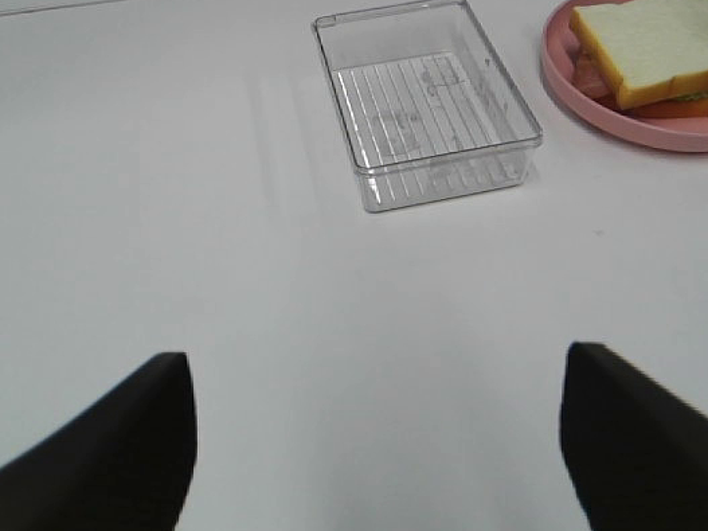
(1) In this photo, does the point at (20, 120) lie less than 900 mm from the point the shot was taken from? (Y/N)
Solution: Y
(2) Which of the point at (207, 269) or the point at (413, 131) is the shorter distance from the camera?
Solution: The point at (207, 269) and the point at (413, 131) differ in depth, and the closer of them is the point at (207, 269).
(3) In terms of distance to the camera, which is greater: the point at (255, 58) or the point at (598, 144)?
Solution: Between the point at (255, 58) and the point at (598, 144), the more distant from the lens is the point at (255, 58).
